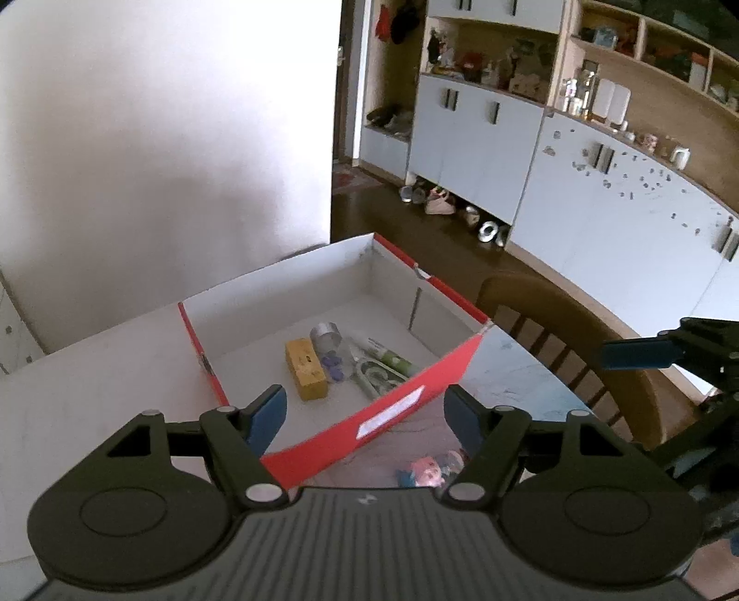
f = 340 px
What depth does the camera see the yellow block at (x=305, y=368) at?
39 centimetres
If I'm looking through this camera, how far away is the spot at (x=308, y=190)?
129 centimetres
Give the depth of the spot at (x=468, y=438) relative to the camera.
11 centimetres
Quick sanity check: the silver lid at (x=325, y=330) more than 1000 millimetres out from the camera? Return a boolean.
False
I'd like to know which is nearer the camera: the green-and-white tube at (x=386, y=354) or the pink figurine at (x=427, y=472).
The pink figurine
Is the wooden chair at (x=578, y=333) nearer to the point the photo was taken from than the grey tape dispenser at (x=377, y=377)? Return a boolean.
False
